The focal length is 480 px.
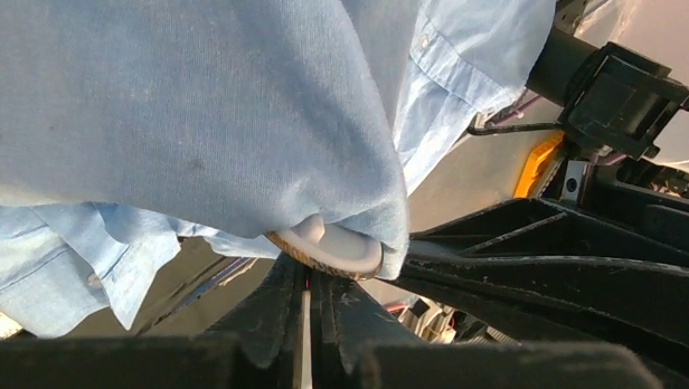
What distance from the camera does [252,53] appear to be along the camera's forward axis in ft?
0.362

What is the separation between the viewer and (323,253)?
0.378 feet

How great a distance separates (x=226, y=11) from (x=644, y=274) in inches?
5.26

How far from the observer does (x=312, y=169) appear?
0.116 meters

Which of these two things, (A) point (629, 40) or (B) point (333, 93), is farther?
(A) point (629, 40)

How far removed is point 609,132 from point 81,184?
434 mm

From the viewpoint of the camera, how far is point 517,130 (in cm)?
61.1

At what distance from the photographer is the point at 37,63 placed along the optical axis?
114 mm

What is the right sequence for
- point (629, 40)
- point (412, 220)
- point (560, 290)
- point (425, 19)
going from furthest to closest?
1. point (629, 40)
2. point (412, 220)
3. point (425, 19)
4. point (560, 290)

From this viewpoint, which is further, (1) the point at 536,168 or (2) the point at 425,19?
(1) the point at 536,168

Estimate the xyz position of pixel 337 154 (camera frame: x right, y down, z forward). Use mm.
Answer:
(-2, -10, 117)

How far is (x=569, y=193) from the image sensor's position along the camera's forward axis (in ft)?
0.655

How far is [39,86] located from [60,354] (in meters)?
0.109

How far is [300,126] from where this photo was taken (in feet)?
0.375

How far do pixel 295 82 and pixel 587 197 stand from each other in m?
0.139

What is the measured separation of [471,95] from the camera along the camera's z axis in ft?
1.377

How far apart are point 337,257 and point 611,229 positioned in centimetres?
10.8

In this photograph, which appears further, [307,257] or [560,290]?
[560,290]

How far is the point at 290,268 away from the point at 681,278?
0.107 meters

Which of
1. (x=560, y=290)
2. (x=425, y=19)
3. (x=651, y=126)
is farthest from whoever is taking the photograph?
(x=651, y=126)

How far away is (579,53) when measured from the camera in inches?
18.01

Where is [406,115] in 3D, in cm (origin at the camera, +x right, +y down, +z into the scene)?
(5.1, -6.5, 40.1)

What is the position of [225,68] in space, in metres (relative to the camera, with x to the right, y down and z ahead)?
(-0.028, -0.029, 0.110)
